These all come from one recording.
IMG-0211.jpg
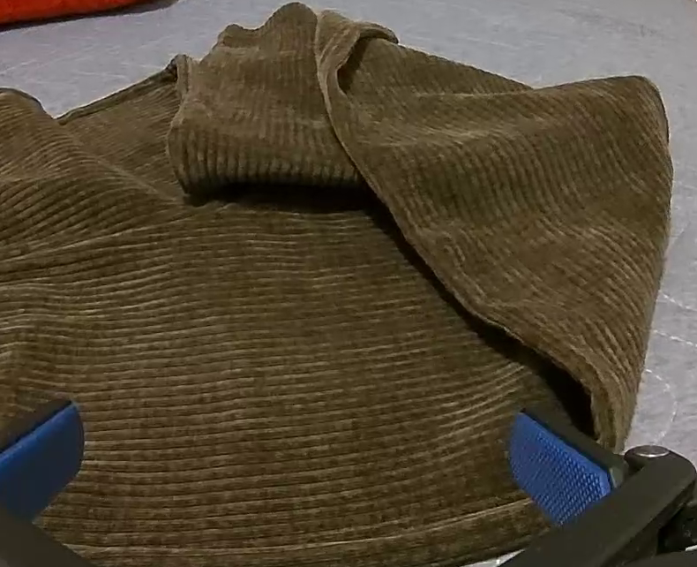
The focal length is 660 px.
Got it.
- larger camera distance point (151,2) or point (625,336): point (151,2)
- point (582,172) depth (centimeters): 41.5
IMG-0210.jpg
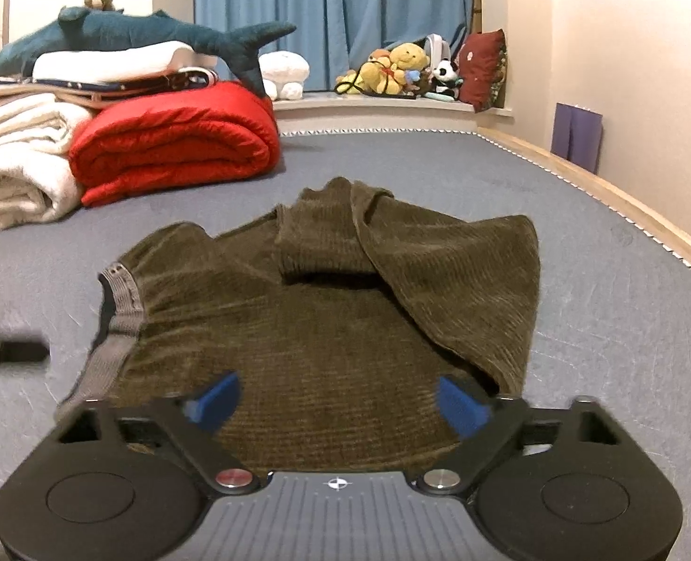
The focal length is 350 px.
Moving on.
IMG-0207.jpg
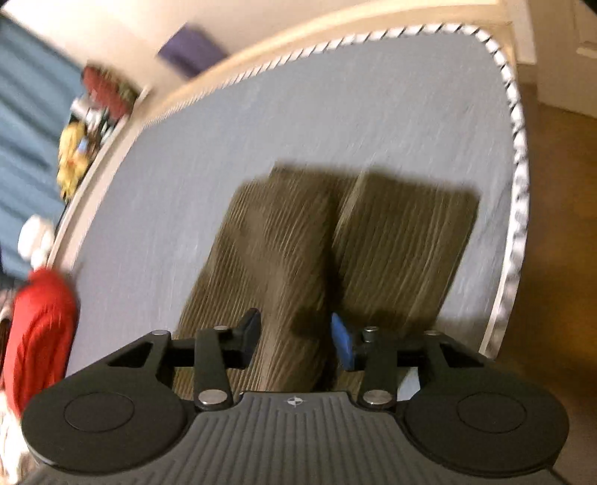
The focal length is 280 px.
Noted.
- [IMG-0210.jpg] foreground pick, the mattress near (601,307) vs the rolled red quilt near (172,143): mattress
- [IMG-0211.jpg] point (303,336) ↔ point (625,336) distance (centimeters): 16.9
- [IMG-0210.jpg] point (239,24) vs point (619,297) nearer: point (619,297)
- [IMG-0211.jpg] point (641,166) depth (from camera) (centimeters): 42.4
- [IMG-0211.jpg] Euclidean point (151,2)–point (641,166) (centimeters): 70.1
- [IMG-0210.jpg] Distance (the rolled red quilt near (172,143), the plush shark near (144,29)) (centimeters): 45.9
